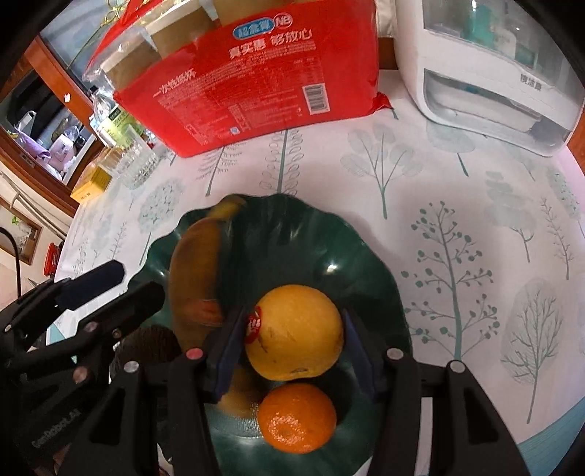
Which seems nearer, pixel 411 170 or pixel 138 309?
pixel 138 309

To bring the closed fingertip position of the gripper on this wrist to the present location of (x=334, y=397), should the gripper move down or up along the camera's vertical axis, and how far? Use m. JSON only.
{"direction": "down", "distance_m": 0.052}

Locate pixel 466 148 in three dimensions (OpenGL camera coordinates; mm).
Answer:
(184, 109, -165)

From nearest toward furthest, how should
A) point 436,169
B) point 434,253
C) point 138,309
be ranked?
1. point 138,309
2. point 434,253
3. point 436,169

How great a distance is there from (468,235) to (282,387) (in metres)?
0.17

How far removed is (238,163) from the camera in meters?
0.23

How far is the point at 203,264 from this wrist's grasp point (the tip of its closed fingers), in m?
0.07

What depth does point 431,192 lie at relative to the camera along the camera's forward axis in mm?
160

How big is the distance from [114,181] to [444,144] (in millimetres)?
570

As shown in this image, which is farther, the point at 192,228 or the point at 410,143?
the point at 410,143

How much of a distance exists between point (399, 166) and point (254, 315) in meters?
0.17

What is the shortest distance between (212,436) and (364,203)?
22.9cm

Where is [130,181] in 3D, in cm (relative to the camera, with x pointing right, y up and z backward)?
(-27.0, 11.6, -28.5)

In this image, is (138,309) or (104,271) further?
(104,271)

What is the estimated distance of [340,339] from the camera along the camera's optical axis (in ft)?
0.35

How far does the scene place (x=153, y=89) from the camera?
14.6 cm

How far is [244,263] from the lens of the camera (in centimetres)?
16.7

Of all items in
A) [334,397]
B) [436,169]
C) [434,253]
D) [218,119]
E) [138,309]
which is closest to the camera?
[138,309]

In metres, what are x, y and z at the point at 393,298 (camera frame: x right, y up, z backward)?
(0.058, -0.027, -0.117)

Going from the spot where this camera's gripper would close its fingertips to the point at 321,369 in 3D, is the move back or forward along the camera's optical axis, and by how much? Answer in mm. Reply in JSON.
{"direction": "back", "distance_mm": 27}

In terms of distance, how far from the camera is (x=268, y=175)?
0.21m

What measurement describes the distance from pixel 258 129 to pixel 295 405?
10.39 inches

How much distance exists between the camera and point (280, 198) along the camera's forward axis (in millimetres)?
162

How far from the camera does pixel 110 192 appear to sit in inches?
13.03

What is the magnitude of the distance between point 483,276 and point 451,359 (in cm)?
6.7

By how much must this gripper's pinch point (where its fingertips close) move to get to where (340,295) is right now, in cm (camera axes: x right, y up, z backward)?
(2.9, 0.9, -1.0)

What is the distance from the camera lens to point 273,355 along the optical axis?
3.85 inches
